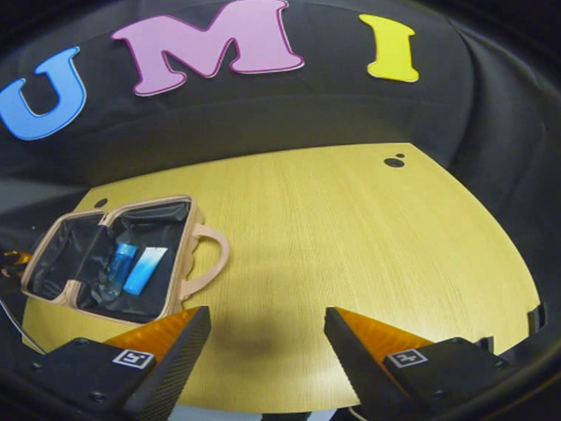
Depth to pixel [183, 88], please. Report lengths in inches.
15.5 in
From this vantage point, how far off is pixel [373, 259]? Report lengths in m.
0.343 m
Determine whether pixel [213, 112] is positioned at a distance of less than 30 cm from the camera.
No
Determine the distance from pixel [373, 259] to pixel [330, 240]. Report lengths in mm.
86 mm
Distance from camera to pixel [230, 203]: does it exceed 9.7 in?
Yes
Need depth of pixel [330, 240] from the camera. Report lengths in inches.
15.1 in
